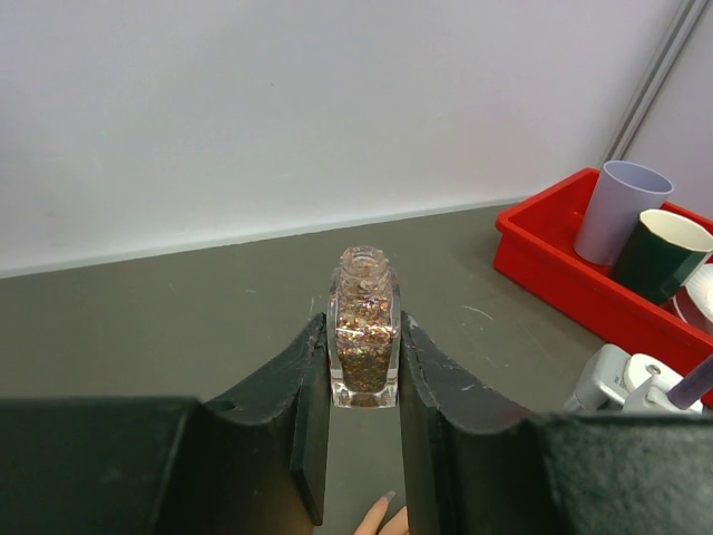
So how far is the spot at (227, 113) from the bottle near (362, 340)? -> roughly 0.447 m
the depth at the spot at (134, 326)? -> roughly 0.436 m
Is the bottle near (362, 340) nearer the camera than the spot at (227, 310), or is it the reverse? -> the bottle near (362, 340)
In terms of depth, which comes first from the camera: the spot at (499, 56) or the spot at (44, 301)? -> the spot at (44, 301)
